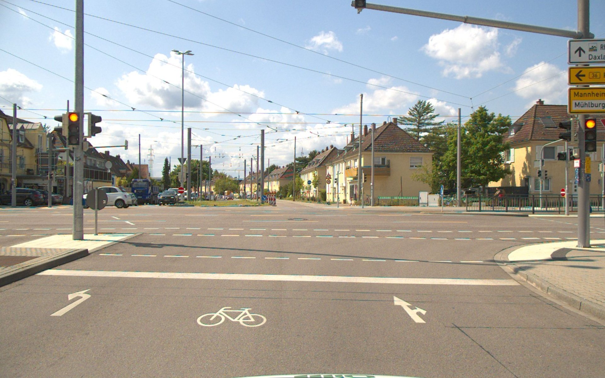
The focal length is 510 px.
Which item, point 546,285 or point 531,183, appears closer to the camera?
point 546,285

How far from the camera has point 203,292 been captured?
7.27 meters

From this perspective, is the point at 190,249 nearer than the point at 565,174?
Yes

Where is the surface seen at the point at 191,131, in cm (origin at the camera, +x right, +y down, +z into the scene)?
(-1368, -609, 6009)

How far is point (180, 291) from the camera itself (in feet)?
24.0

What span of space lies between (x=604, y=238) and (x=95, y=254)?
46.3 feet

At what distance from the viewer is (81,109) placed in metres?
13.2

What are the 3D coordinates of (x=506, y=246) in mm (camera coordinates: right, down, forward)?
(5303, 1533, 13537)

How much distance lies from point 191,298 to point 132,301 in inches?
30.0

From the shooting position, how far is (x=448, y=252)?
488 inches

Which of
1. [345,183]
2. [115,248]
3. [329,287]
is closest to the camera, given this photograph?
[329,287]

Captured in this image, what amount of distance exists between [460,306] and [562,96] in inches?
326

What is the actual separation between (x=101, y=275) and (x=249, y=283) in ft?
8.41

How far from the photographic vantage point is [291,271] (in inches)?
361

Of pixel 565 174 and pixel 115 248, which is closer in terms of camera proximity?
pixel 115 248

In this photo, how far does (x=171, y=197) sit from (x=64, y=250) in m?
48.4

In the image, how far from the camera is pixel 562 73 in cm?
1290

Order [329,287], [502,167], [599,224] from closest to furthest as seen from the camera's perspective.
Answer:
[329,287] < [599,224] < [502,167]

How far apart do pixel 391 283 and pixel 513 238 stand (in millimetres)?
8570

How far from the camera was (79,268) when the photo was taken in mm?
9052

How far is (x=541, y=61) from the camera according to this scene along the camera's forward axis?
13.3 meters

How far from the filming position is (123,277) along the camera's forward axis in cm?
820

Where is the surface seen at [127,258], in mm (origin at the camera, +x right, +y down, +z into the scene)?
(-3705, 1415, 10467)
